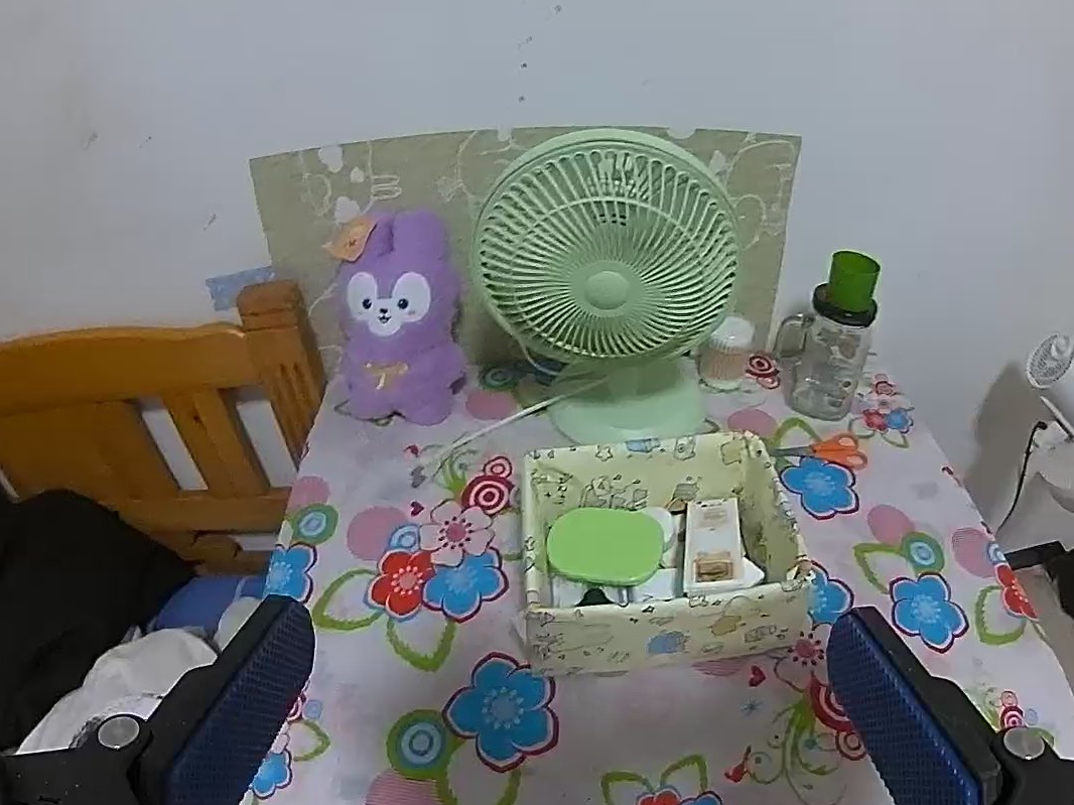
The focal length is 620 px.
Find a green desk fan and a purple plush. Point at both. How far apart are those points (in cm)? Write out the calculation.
Green desk fan: at (608, 246), depth ≈ 43.6 cm
Purple plush: at (400, 291), depth ≈ 60.2 cm
Offset across the image ≈ 19.8 cm
Depth offset = 60.2 − 43.6 = 16.6 cm
Straight-line distance = √(offset across the image² + depth offset²) = √(19.8² + 16.6²) = 25.8 cm
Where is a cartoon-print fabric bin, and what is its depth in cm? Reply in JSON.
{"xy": [641, 474], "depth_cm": 50.8}
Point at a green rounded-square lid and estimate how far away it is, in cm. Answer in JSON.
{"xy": [596, 546], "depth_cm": 48.2}
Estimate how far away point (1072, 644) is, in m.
1.112
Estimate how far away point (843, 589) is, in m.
0.493
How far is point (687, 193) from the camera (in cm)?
41.8
